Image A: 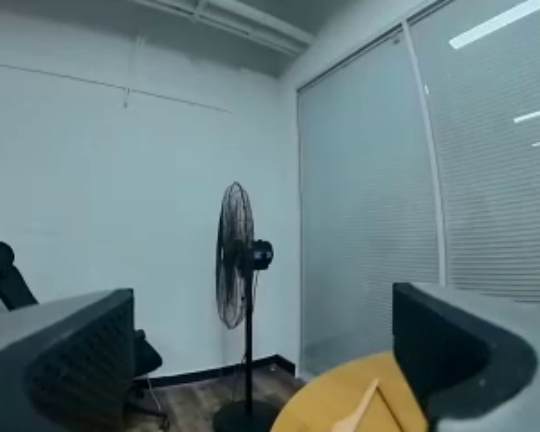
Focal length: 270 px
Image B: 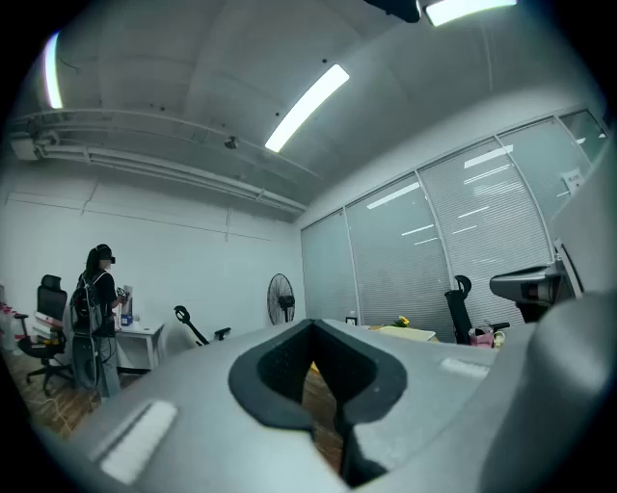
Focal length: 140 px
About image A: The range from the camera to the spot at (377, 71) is 5 ft.
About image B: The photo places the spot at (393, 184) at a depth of 5 ft.
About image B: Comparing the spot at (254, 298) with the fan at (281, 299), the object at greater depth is the spot at (254, 298).
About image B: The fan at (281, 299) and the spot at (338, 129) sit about 9 ft from each other.
